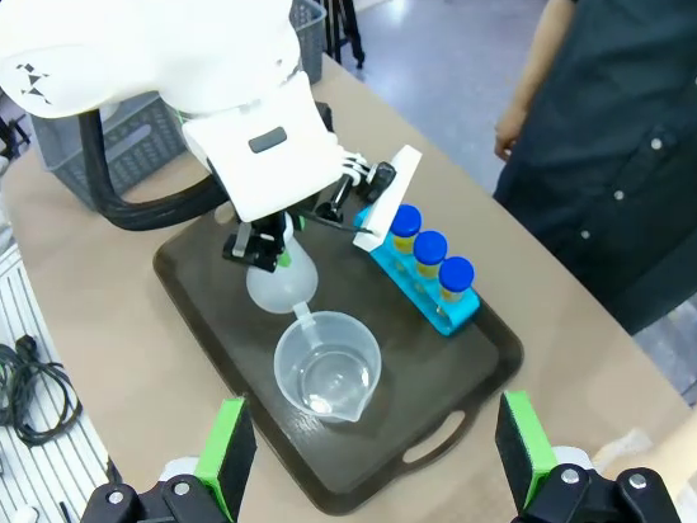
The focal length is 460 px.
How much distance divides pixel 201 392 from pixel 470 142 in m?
1.578

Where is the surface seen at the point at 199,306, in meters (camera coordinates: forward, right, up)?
(0.547, -0.184, -0.055)

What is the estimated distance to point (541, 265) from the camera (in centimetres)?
55.8

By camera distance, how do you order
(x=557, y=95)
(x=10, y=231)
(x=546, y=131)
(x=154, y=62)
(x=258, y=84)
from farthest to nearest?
1. (x=10, y=231)
2. (x=546, y=131)
3. (x=557, y=95)
4. (x=258, y=84)
5. (x=154, y=62)

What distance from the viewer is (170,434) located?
486 millimetres

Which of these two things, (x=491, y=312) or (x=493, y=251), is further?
(x=493, y=251)

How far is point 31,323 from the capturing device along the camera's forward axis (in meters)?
0.689

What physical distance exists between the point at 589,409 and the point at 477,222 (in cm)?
27.8

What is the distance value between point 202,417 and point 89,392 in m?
0.162

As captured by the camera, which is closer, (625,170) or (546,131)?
(625,170)

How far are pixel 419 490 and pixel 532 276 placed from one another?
0.971 ft

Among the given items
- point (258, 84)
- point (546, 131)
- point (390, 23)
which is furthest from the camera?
point (390, 23)

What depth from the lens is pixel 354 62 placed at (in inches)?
77.92

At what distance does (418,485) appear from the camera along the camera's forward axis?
1.490 ft

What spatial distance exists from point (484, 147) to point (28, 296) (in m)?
1.645

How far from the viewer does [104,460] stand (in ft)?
1.940

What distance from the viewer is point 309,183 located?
9.77 inches

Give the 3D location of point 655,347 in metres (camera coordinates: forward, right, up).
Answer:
(1.340, 1.071, -0.294)

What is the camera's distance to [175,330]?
0.541 meters

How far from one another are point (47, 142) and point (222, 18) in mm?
579

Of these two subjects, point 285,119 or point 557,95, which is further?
point 557,95

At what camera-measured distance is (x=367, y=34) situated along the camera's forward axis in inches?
82.54

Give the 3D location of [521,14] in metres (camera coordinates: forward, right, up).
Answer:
(2.188, 0.943, 1.386)
